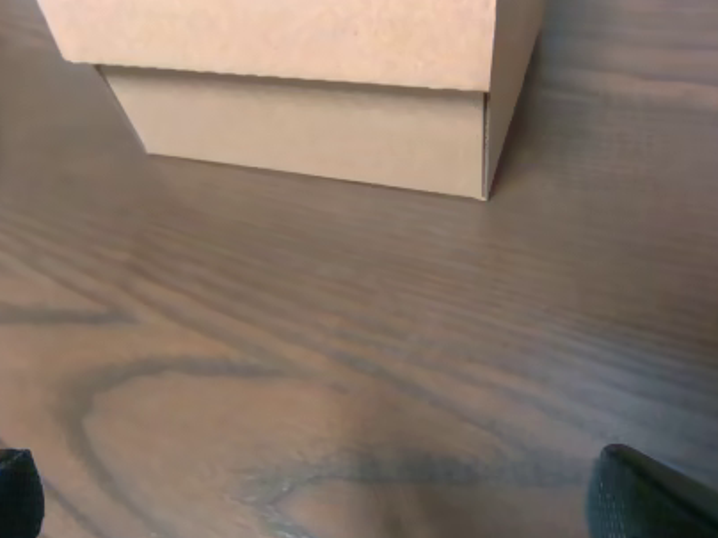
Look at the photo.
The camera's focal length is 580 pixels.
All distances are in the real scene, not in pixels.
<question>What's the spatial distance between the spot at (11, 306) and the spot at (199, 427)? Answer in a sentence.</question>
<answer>The direct distance between the spot at (11, 306) and the spot at (199, 427) works out to 13.0 centimeters.</answer>
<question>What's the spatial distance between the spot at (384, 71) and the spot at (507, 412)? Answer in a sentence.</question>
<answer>The direct distance between the spot at (384, 71) and the spot at (507, 412) works out to 13.0 centimeters.</answer>
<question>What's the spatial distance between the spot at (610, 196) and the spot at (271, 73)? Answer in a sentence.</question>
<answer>The direct distance between the spot at (610, 196) and the spot at (271, 73) works out to 15.2 centimeters.</answer>
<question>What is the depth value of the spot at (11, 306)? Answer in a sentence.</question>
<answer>Along the camera's viewing axis, the spot at (11, 306) is 27.2 centimeters out.</answer>
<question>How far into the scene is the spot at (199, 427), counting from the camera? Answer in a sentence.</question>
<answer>The z-distance from the camera to the spot at (199, 427) is 22.1 centimeters.</answer>
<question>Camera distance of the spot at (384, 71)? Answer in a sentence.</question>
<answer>The z-distance from the camera to the spot at (384, 71) is 21.4 centimeters.</answer>
